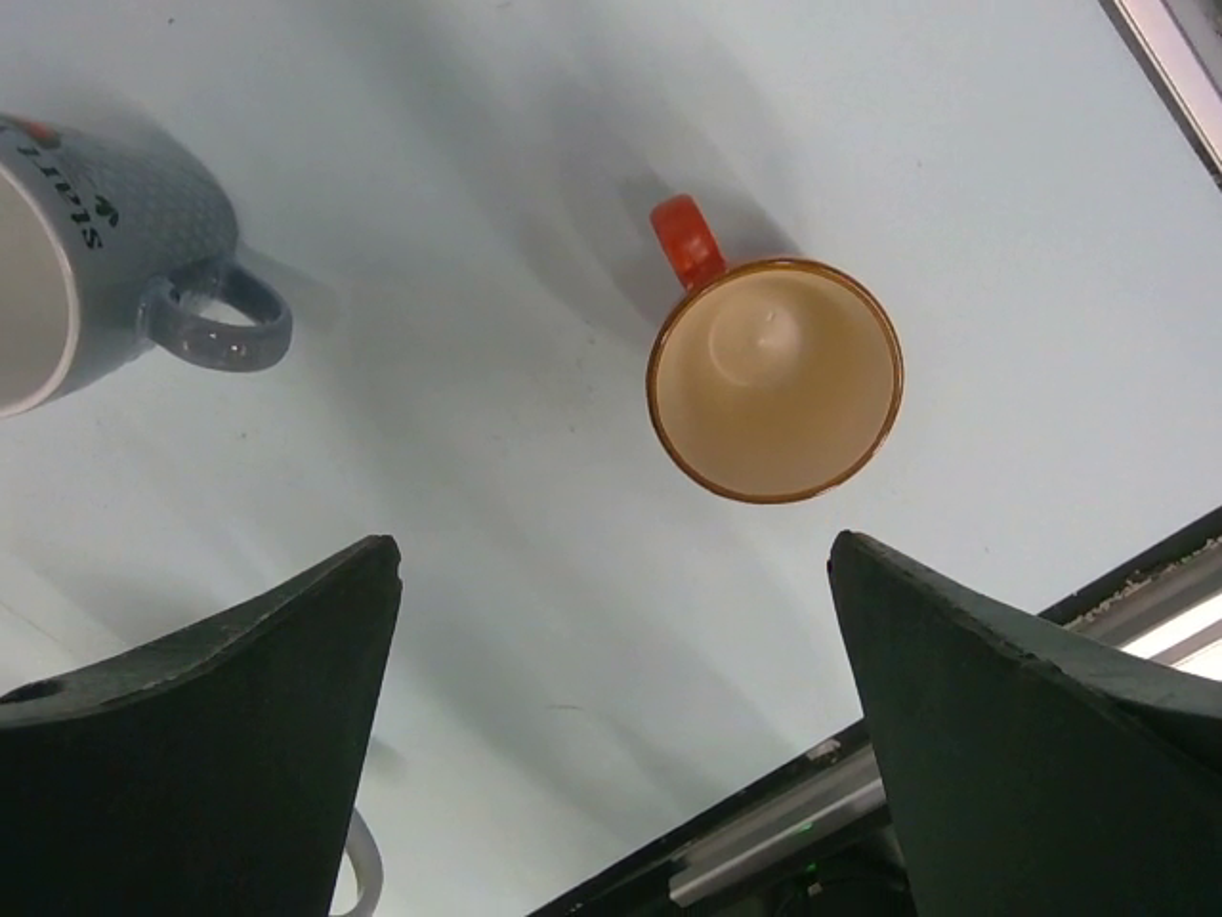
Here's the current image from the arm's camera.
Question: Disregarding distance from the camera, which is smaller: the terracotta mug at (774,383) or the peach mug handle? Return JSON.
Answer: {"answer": "peach mug handle"}

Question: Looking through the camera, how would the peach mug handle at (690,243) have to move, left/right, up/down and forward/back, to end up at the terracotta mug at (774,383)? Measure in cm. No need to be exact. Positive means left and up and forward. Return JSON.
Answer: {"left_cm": -3, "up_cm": -3, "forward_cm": 5}

